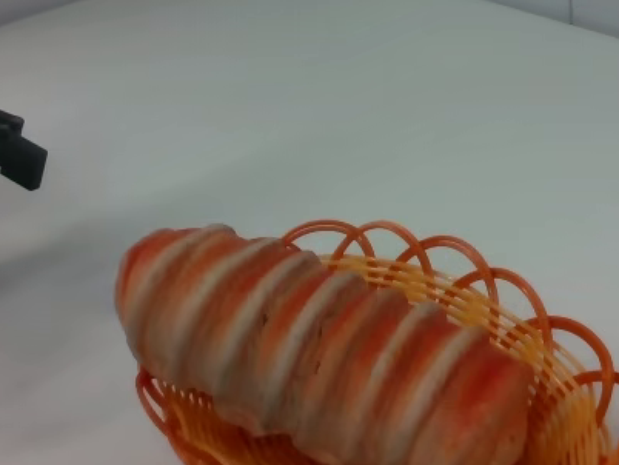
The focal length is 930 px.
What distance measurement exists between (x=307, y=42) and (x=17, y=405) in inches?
15.03

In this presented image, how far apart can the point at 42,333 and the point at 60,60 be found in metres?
0.38

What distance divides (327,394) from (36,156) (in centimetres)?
21.5

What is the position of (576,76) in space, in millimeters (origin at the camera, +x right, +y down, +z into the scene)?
(160, -93, 548)

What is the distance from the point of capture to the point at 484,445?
0.27 meters

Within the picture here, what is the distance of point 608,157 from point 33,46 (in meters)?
0.51

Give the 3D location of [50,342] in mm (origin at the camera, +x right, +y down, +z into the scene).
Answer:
(-113, 48, 418)

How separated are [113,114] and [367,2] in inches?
9.12

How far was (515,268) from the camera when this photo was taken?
397mm

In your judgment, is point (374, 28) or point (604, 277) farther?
point (374, 28)

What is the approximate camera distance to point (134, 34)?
772 mm

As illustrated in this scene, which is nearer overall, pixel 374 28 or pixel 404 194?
pixel 404 194

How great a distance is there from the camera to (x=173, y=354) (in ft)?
0.96

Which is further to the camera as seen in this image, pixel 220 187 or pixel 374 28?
pixel 374 28

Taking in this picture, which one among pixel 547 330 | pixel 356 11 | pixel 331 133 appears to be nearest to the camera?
pixel 547 330

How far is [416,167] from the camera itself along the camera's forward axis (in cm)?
49.0

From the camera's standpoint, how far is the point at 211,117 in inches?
23.44

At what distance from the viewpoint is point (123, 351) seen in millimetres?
401

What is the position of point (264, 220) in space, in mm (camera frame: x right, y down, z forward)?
(-23, -6, 473)

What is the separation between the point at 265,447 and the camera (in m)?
0.32

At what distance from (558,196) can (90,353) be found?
0.22m

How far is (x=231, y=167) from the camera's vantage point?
20.88 inches

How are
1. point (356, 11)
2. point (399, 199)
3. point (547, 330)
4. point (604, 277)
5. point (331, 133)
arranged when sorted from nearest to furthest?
point (547, 330), point (604, 277), point (399, 199), point (331, 133), point (356, 11)
